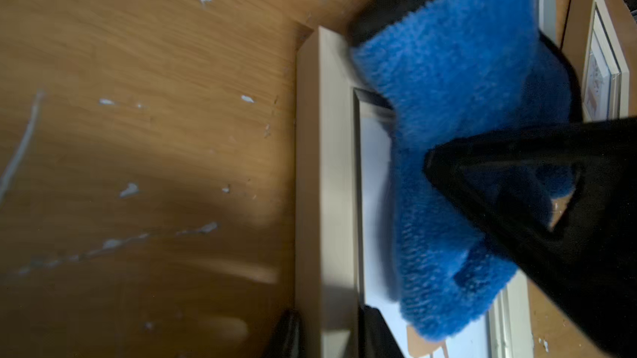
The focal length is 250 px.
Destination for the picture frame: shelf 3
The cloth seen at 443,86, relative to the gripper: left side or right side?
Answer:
Right.
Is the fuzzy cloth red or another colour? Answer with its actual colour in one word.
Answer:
Blue
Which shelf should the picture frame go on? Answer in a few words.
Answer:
Shelf 3
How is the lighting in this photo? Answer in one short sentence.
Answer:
The lighting is rather dim, with dark shadows near the bottom.
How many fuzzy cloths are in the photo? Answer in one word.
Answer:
One
